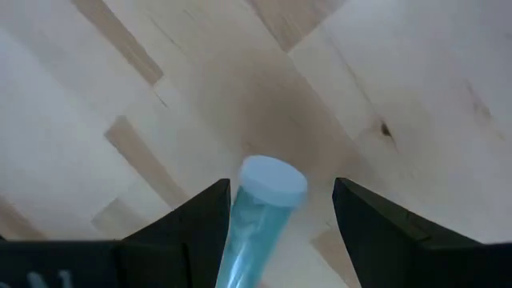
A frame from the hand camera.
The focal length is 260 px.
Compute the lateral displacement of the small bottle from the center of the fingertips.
Left: 0.5 centimeters.
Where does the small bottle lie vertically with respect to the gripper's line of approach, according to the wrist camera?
Down: 0.2 centimeters.
